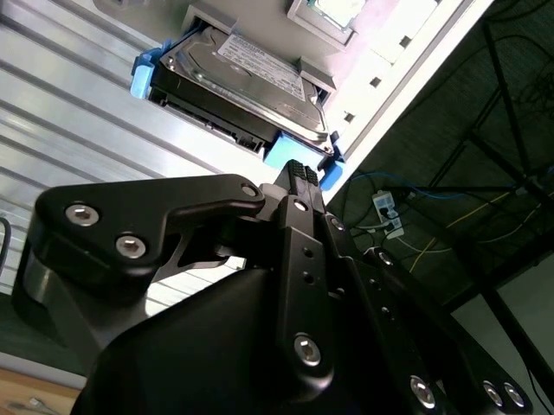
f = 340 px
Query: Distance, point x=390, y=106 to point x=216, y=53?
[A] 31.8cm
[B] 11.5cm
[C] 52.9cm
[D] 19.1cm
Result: D
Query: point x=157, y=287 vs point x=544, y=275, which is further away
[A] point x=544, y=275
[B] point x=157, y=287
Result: A
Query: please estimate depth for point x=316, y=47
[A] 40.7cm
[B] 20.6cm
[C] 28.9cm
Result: C
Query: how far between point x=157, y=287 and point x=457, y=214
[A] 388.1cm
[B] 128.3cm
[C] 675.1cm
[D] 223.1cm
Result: B
